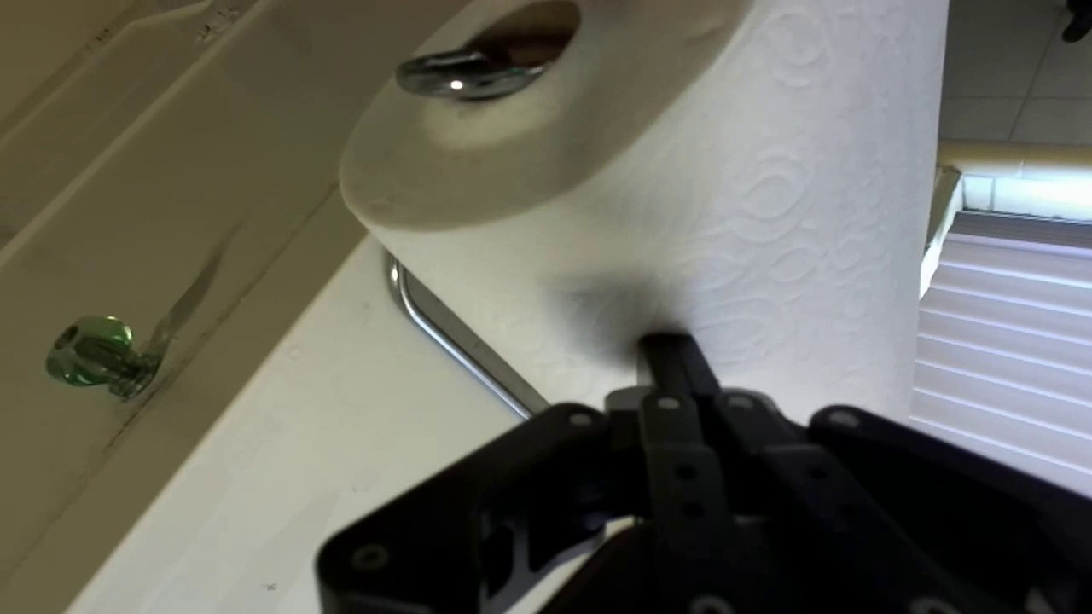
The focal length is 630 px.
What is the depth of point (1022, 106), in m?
0.497
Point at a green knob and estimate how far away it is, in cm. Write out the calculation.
Pixel: (92, 359)
Edges: (93, 384), (119, 320)
Size in the image = √((119 - 93)² + (384 - 320)²) = 69 px
Actual size ≈ 2.5 cm
Depth = focal length × actual size / size in the image = 630 × 2.5 / 69 = 22.8 cm
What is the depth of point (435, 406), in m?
0.273
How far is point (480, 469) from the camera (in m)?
0.105
